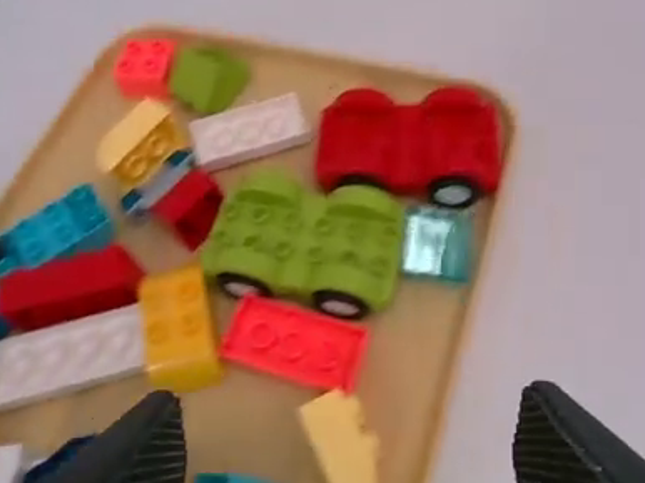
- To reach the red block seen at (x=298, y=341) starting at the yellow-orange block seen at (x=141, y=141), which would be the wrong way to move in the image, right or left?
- Left
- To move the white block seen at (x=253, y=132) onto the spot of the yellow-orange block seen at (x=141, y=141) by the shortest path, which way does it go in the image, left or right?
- Left
